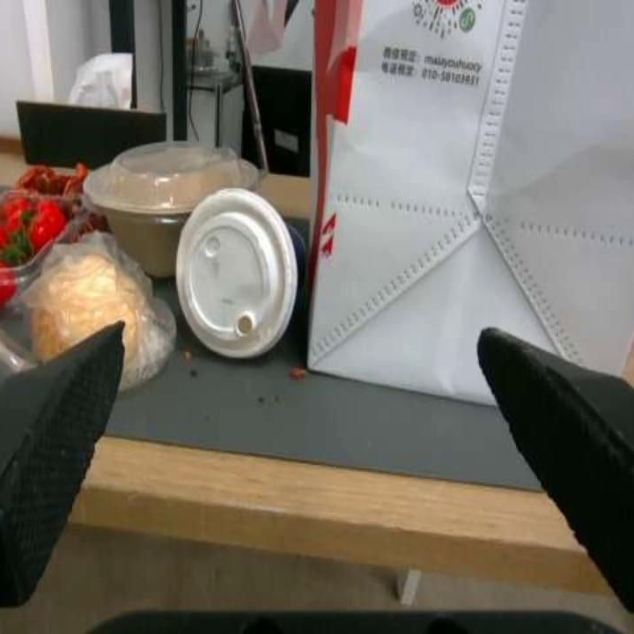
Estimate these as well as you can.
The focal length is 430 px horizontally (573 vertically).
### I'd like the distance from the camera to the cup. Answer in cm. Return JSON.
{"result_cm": 29.7}

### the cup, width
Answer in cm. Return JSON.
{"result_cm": 9.2}

